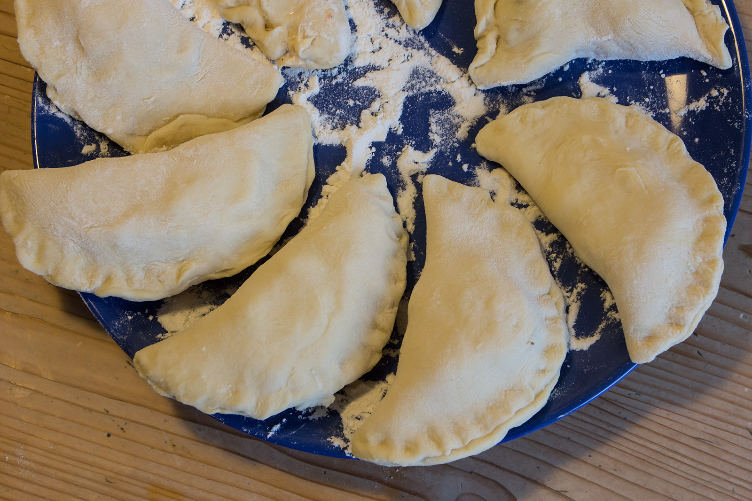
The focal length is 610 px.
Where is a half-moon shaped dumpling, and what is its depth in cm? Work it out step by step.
Location: (469, 335)
Endpoints: (433, 462), (505, 200)
Size in pixels = √((505 - 433)² + (462 - 200)²) = 272 px
Actual size ≈ 11.0 cm
Distance from the camera = focal length · actual size / size in pixels = 610 · 11.0 / 272 = 24.7 cm
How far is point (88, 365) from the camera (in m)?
0.29
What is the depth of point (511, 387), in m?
0.25
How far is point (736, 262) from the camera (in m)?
0.29
